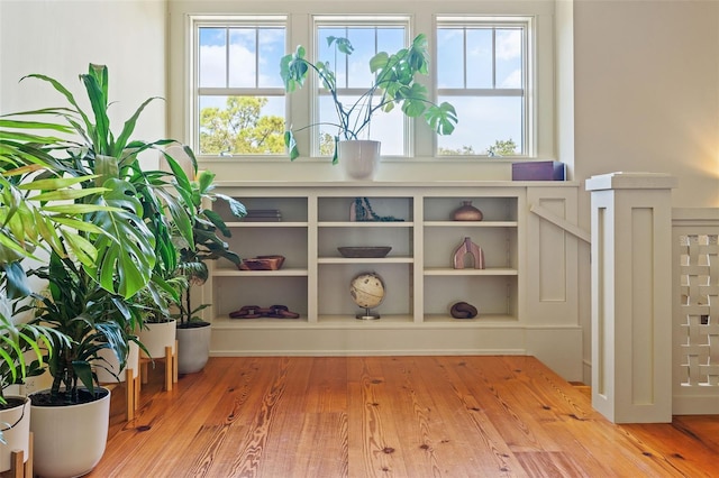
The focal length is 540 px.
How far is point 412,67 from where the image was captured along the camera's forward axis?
3.44 meters

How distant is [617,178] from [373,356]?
1845mm

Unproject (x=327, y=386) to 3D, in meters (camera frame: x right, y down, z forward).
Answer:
(-0.16, 0.75, 2.75)

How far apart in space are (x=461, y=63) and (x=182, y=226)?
2.87 meters

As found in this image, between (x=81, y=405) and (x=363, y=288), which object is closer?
(x=81, y=405)

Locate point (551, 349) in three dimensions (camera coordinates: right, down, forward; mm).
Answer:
(1219, 704, 3465)

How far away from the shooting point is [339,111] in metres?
3.70

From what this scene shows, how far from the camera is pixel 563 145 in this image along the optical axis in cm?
375

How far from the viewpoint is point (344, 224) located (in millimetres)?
3482

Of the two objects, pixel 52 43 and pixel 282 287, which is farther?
pixel 282 287

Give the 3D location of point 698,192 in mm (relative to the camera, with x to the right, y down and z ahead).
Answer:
(2251, -310, 3617)

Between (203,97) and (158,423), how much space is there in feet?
8.21

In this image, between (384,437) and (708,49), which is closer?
(384,437)

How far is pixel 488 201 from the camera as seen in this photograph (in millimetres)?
3824

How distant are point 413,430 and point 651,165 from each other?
256 centimetres

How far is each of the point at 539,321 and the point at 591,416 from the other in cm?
122

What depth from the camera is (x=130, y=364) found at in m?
2.24

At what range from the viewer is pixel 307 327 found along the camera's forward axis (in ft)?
11.3

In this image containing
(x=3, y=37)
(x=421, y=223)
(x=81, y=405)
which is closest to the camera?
(x=81, y=405)

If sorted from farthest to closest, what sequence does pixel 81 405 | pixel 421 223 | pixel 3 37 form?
1. pixel 421 223
2. pixel 3 37
3. pixel 81 405

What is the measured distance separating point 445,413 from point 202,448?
3.30 ft

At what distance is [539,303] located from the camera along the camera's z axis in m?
3.47

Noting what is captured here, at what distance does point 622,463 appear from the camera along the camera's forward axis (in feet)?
6.02
